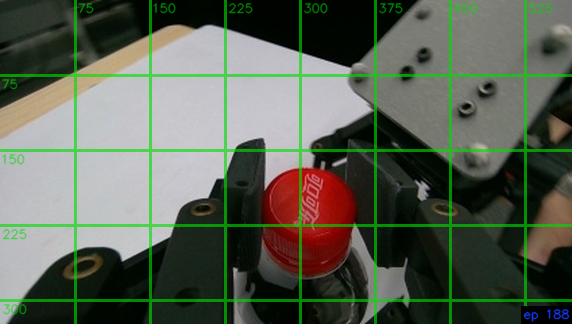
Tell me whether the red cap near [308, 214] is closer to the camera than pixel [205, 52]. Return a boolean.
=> true
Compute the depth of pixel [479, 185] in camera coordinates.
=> around 0.125 m
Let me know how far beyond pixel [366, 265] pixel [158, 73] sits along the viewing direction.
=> around 0.190 m
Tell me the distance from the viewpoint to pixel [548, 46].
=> around 0.087 m
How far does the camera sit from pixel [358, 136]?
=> around 0.161 m
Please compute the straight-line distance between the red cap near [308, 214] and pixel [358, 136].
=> around 0.083 m
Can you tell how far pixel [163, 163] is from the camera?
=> around 0.345 m
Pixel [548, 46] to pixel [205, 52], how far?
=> around 0.507 m
